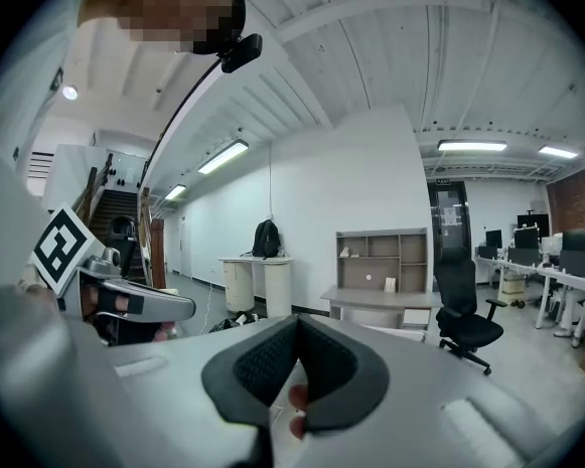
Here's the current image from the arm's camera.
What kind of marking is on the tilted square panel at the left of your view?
a black and white blocky marker pattern
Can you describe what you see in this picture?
I see a bright office with white walls, desks, a black swivel chair, a backpack on a white table and a staircase to the left, with black gripper fingers in the foreground.
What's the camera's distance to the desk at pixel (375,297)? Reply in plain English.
The distance from the camera to the desk at pixel (375,297) is 3.8 feet.
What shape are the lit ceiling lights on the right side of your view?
long and rectangular
